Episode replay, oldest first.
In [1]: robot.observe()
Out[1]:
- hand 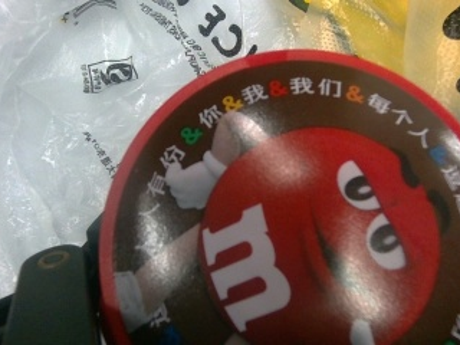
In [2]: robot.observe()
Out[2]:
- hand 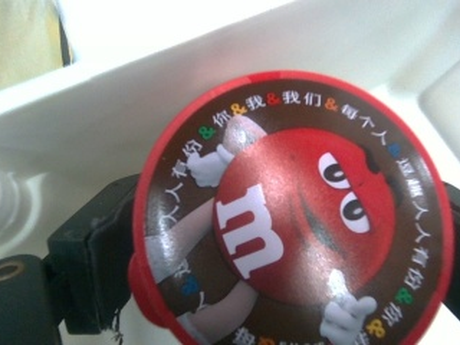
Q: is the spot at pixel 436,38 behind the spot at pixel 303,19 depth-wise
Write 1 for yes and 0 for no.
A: 1
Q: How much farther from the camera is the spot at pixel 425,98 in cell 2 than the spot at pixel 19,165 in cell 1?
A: 34 millimetres
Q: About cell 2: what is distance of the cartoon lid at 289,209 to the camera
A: 59 millimetres
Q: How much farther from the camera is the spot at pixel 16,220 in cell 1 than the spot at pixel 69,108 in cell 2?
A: 45 millimetres
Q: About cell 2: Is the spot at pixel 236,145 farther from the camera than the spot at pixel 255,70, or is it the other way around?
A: the spot at pixel 255,70
